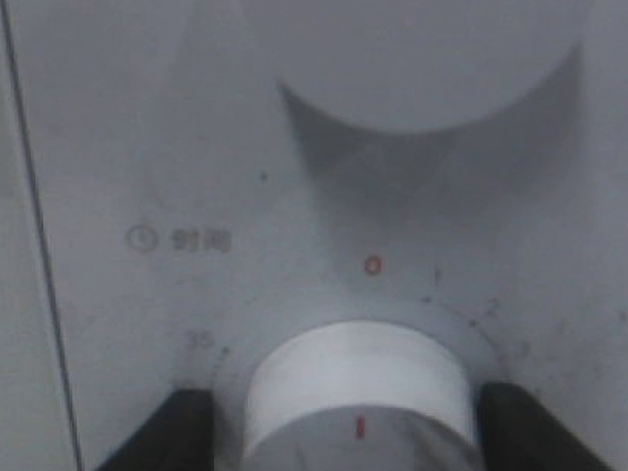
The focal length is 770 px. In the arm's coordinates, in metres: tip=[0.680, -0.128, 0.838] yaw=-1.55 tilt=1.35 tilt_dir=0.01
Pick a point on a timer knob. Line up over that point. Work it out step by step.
Timer knob: at (360, 434)
Going straight down, the gripper lands at: (341, 443)
Offset right in the image ≈ 0.002 m
Offset up in the image ≈ -0.010 m
Image right, in the arm's axes = (cos(yaw), sin(yaw)) = (cos(-1.55), sin(-1.55)) = (0.021, -1.000)
Image up, in the arm's axes = (-sin(yaw), cos(yaw)) = (1.000, 0.021)
Move = offset right · image right + offset up · image up = 0.002 · (0.021, -1.000) + (-0.010) · (1.000, 0.021) = (-0.010, -0.002) m
New position = tip + move = (0.680, -0.128) + (-0.010, -0.002) = (0.670, -0.130) m
Distance to move = √((-0.010)² + (-0.002)²) = 0.010 m
Lined up before moving (within 0.02 m)? 0.010 < 0.02, so yes
